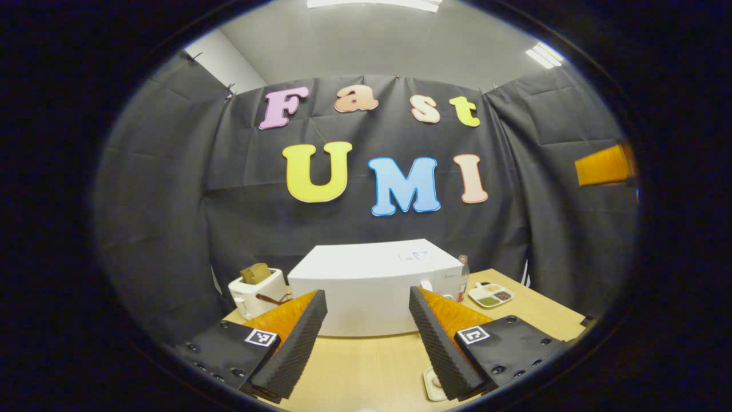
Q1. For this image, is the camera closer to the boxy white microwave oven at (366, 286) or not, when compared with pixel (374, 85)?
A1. yep

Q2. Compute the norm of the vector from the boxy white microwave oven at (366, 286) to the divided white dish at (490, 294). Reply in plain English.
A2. That's roughly 0.537m.

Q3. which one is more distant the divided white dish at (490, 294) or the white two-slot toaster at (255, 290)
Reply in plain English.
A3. It's the divided white dish.

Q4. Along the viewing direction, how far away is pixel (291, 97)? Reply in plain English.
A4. Pixel (291, 97) sits about 0.886m away.

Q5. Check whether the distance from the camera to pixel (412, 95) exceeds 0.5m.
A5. yep

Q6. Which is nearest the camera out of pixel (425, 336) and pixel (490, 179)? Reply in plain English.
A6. pixel (425, 336)

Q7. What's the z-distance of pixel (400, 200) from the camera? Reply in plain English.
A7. Somewhere near 0.873m.

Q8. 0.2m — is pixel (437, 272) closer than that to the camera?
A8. nope

